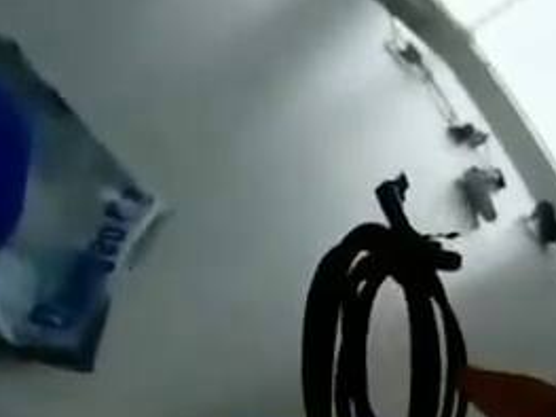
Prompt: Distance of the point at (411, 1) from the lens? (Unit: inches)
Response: approx. 82.5 in

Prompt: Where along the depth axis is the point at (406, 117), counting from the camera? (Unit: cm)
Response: approx. 68.8 cm

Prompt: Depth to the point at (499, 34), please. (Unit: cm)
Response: approx. 205.0 cm

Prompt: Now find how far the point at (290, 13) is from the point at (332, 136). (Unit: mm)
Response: approx. 245 mm

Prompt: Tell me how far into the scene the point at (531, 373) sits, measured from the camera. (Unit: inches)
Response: approx. 19.8 in

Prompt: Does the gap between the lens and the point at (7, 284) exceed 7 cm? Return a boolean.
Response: true

